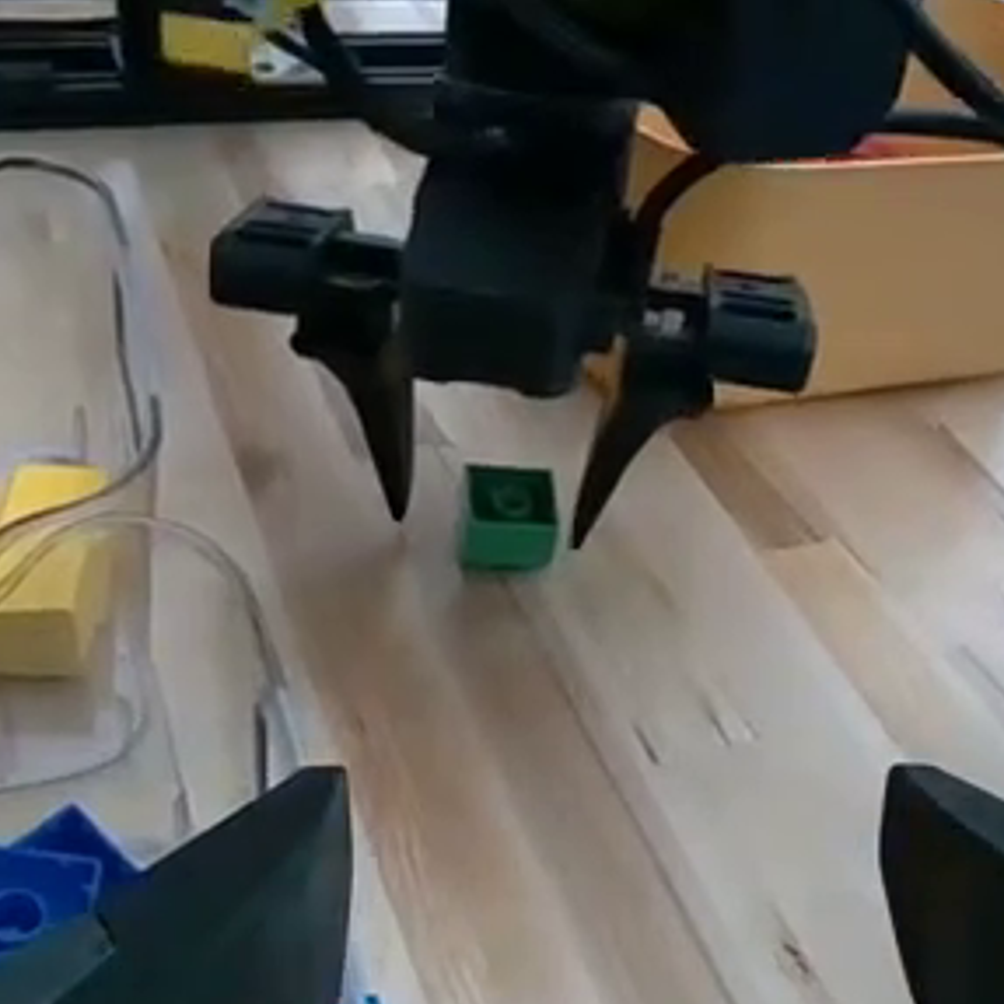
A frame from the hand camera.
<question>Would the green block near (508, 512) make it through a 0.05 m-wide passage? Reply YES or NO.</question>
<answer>YES</answer>
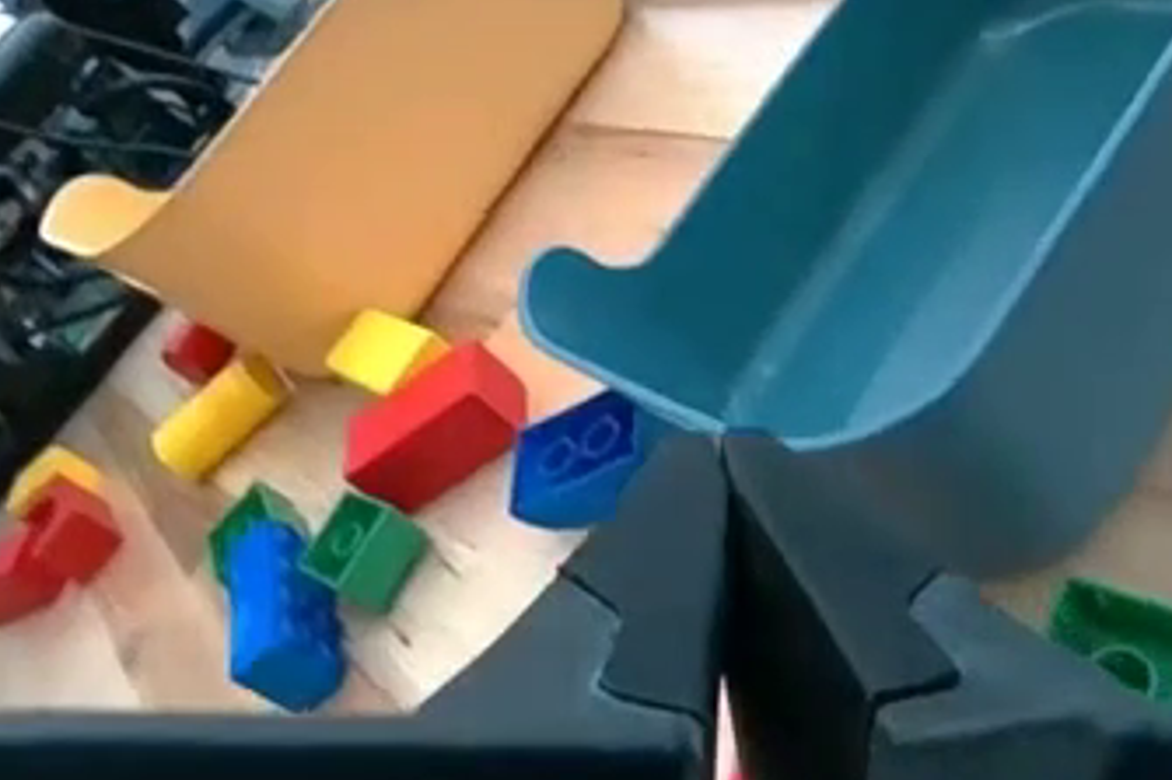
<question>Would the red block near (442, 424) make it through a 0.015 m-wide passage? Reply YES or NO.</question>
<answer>NO</answer>
